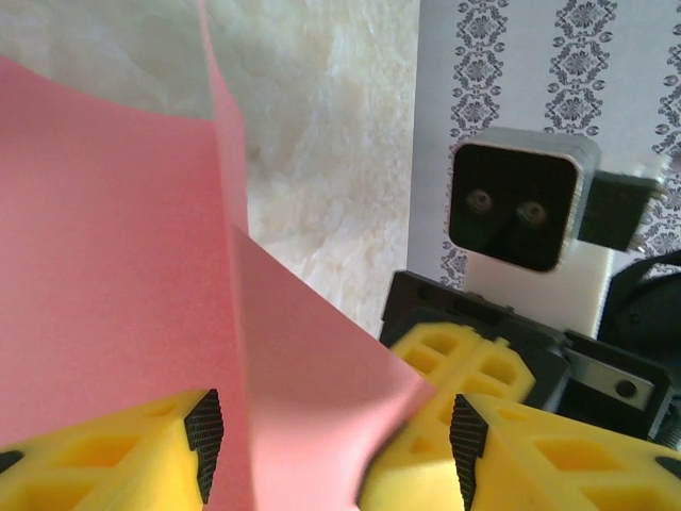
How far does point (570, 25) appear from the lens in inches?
22.22

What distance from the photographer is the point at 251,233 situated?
272mm

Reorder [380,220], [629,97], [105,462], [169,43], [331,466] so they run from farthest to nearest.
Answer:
[629,97] > [380,220] > [169,43] > [331,466] > [105,462]

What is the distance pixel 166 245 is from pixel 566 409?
189mm

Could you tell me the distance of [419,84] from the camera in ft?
2.155

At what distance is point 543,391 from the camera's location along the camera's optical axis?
0.392ft

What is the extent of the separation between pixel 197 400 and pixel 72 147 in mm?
130

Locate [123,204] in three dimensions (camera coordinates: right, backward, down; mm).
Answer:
(-93, -184, -24)

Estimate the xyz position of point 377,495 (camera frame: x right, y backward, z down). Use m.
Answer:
(0.010, -0.098, 0.056)

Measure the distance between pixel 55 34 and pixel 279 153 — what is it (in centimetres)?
15.5

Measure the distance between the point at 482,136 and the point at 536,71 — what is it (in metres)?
0.550

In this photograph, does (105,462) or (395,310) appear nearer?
(105,462)

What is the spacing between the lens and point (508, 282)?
0.168 meters

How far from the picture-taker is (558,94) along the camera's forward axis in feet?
1.919

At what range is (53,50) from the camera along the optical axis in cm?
15.1

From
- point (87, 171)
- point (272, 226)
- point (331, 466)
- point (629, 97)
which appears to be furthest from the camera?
point (629, 97)

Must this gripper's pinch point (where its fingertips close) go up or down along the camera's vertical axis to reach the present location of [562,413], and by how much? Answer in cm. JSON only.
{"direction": "down", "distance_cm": 2.3}

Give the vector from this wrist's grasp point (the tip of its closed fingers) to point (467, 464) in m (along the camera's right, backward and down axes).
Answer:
(0.027, 0.009, 0.008)

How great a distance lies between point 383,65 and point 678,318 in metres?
0.380

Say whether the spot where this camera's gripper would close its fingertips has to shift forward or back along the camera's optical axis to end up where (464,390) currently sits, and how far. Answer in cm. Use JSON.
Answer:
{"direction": "forward", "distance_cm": 2.6}

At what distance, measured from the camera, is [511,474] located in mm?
65

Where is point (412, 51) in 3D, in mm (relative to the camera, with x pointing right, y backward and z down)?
(105, -553, -276)

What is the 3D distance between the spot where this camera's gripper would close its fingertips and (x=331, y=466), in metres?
0.018

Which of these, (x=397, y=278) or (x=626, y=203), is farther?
(x=397, y=278)

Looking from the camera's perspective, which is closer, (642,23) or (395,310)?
(395,310)

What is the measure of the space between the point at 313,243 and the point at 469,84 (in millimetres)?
434

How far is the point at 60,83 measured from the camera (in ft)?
0.506
